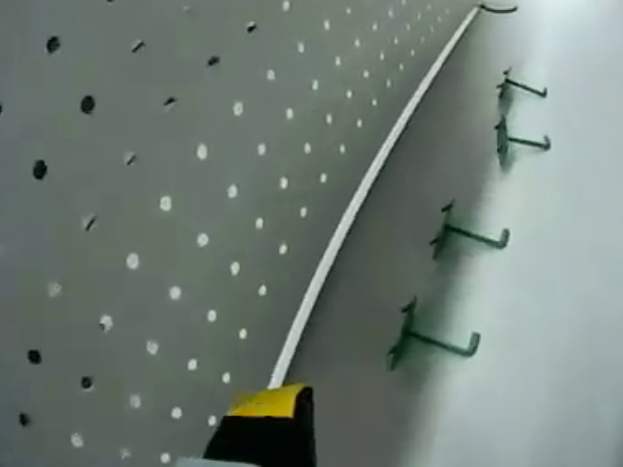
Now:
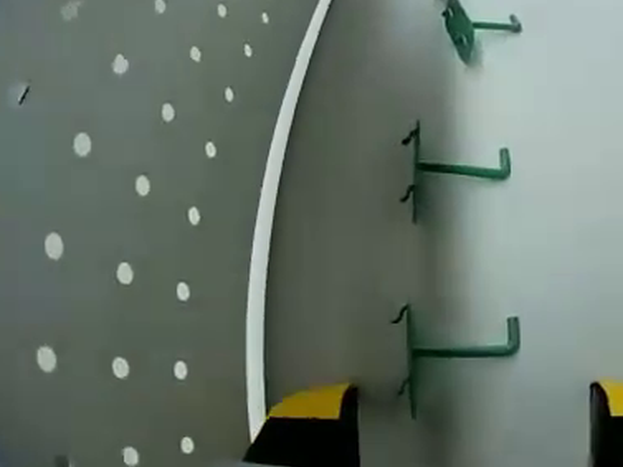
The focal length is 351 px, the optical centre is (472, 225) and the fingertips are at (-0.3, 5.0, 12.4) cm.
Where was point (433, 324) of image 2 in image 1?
[426, 320]
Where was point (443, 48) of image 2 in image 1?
[490, 153]
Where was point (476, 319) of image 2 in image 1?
[455, 326]
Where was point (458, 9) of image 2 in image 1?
[504, 126]
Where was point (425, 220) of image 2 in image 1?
[441, 260]
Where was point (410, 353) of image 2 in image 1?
[404, 332]
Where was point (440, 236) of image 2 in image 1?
[448, 272]
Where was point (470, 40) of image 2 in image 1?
[505, 151]
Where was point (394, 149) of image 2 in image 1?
[434, 212]
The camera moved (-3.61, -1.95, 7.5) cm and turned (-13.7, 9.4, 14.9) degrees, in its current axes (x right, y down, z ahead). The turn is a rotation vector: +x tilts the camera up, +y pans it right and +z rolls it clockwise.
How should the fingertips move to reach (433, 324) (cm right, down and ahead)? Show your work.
In image 1: (426, 320)
Lens distortion: small
With the camera's turn undone = (426, 320) rotated by (13.7, -9.4, -14.9) degrees = (384, 252)
Shift in y = 252 - 324 = -72 px
Pixels from centre = 252 - 225 = 27 px
Depth = (focal length * move down - pixels from centre * move ahead) / shift = (351 * (-1.95) - 27 * 7.5) / (-72) = (-684.45 - 202.5) / (-72) = -886.95 / (-72) = 12.3 cm
Right of the camera = (x - centre x) * depth / focal length = (433 - 472) * 12.3 / 351 = -1.4 cm
Down from the camera = (y - centre y) * depth / focal length = (324 - 225) * 12.3 / 351 = 3.5 cm
From the fingertips = (right, down, depth) - fingertips = (-1.4, 3.5, 12.3) - (-0.3, 5.0, 12.4) = (-1.1, -1.5, -0.1) cm
Between the fingers? maybe
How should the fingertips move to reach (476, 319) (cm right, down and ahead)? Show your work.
In image 1: (455, 326)
Lens distortion: small
With the camera's turn undone = (455, 326) rotated by (13.7, -9.4, -14.9) degrees = (414, 249)
Shift in y = 249 - 319 = -70 px
Pixels from centre = 249 - 225 = 24 px
Depth = (focal length * move down - pixels from centre * move ahead) / shift = (351 * (-1.95) - 24 * 7.5) / (-70) = (-684.45 - 180) / (-70) = -864.45 / (-70) = 12.3 cm
Right of the camera = (x - centre x) * depth / focal length = (476 - 472) * 12.3 / 351 = 0.1 cm
Down from the camera = (y - centre y) * depth / focal length = (319 - 225) * 12.3 / 351 = 3.3 cm
From the fingertips = (right, down, depth) - fingertips = (0.1, 3.3, 12.3) - (-0.3, 5.0, 12.4) = (0.4, -1.7, -0.1) cm
Between the fingers? maybe
